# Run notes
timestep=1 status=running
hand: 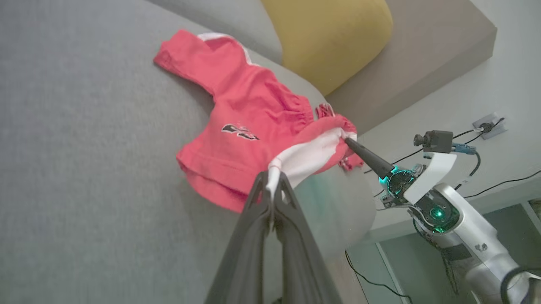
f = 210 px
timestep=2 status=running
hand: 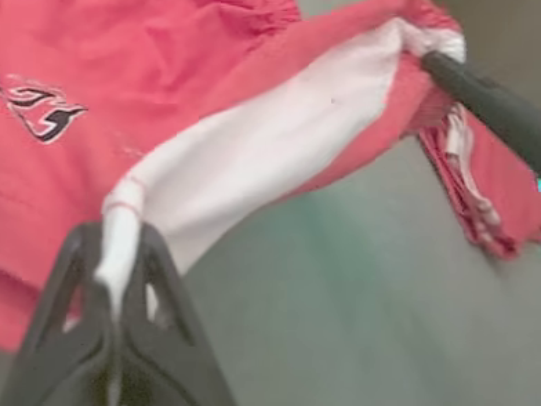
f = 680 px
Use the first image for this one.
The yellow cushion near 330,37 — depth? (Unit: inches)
28
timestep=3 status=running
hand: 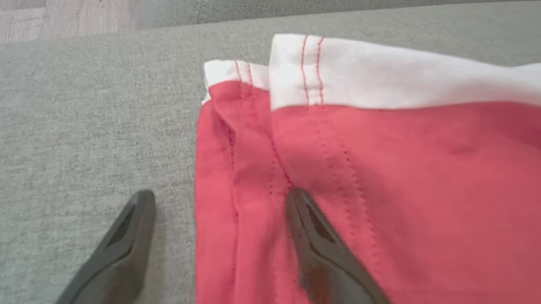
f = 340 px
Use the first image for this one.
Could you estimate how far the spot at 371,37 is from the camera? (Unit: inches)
31
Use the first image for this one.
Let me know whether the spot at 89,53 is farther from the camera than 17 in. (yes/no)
No
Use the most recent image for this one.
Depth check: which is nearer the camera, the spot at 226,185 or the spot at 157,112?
spot at 226,185
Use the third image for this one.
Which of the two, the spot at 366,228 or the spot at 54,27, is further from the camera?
spot at 54,27
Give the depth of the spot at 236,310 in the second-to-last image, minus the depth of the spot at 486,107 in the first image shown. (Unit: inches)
-18
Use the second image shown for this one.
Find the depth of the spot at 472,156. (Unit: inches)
22
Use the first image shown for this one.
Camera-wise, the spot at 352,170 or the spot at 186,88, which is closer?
spot at 186,88
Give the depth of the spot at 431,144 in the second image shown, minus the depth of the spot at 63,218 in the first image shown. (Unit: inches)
16
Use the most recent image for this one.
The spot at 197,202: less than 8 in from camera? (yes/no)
Yes
